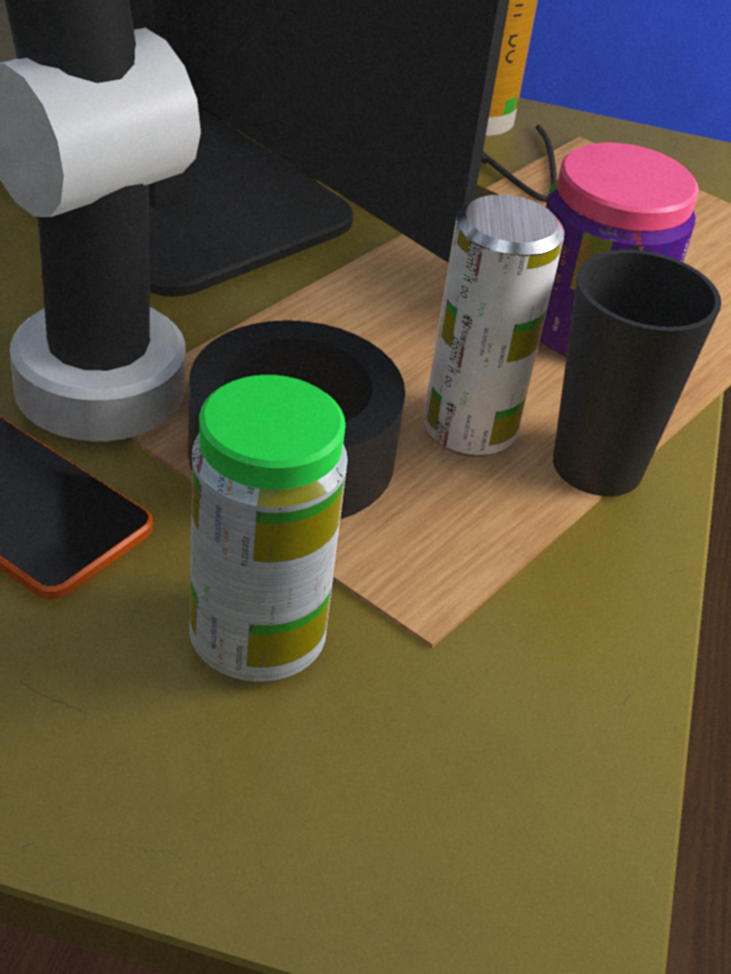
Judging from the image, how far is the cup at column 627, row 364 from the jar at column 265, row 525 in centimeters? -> 21.6 cm
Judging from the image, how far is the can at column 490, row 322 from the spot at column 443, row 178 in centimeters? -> 9.1 cm
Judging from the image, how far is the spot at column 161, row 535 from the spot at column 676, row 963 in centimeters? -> 94.6 cm
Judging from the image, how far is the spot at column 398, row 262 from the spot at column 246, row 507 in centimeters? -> 38.0 cm
